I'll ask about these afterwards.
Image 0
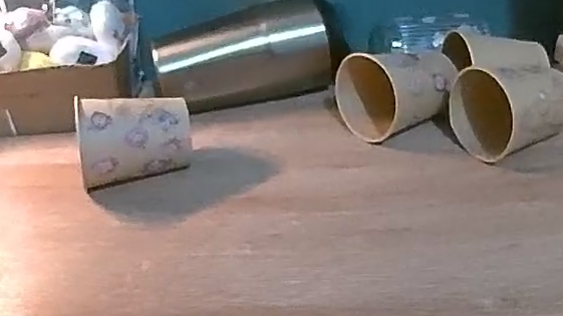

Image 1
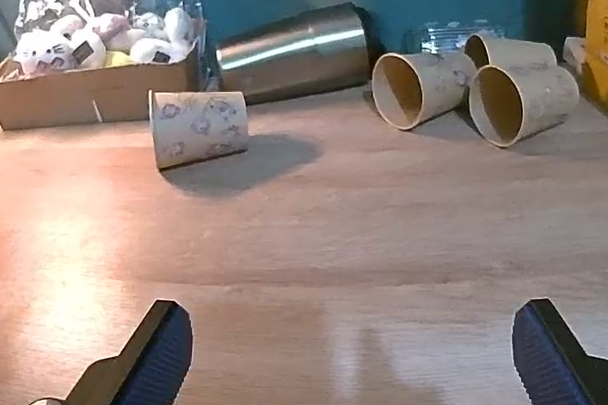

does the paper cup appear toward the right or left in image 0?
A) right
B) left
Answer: A)
